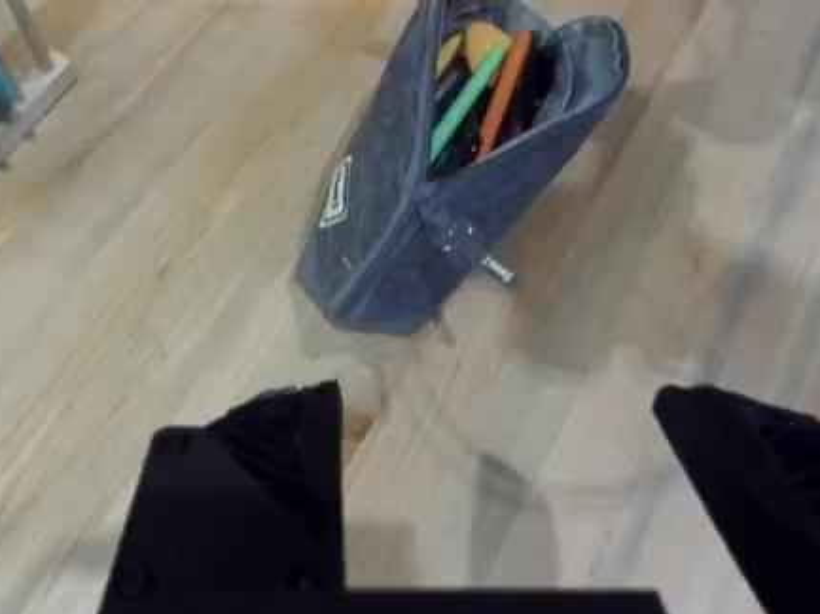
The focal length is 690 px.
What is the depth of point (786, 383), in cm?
41.2
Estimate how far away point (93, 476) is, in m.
0.353
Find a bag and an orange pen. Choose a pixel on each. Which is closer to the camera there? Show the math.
Bag: pixel (411, 226), depth ≈ 32.5 cm
Orange pen: pixel (516, 59), depth ≈ 40.7 cm
Comparison: 32.5 < 40.7
Answer: bag
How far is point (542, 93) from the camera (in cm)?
41.8
